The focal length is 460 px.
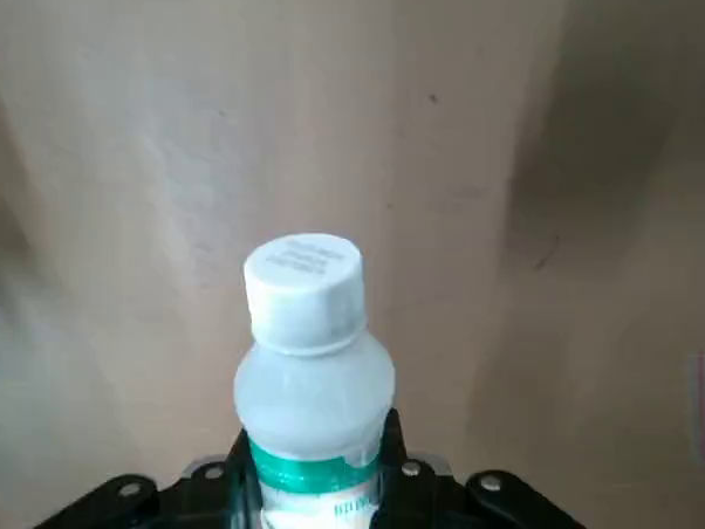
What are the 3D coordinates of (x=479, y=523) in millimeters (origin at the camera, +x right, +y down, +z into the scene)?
(27, 55, 96)

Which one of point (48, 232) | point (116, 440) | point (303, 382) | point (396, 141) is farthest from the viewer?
point (116, 440)

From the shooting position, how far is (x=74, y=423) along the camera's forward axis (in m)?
0.381

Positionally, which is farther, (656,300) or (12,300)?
(12,300)

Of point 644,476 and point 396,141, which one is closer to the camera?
point 396,141

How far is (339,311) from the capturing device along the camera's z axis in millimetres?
111

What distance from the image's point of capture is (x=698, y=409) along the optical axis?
257 mm

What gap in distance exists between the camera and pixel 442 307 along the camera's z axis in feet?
0.834

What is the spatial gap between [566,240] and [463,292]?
58 millimetres

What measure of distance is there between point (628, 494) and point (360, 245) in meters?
0.254

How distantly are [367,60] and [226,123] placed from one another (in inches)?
2.97

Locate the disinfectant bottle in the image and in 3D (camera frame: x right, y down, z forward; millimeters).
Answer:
(309, 389), at (-11, 31, 114)

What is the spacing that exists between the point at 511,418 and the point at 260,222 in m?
0.198

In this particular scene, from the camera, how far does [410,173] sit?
219mm

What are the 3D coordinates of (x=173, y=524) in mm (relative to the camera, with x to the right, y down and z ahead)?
(-34, 49, 85)

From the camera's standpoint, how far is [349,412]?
11.5 centimetres

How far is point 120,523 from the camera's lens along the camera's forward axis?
3.66 inches

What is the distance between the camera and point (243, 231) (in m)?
0.253
